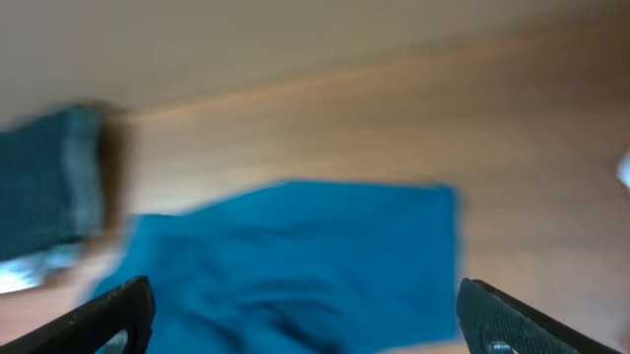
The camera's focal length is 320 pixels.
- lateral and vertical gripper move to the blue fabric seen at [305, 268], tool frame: 0.4 inches to the left, 7.6 inches down.
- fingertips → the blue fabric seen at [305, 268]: 12.0 inches.
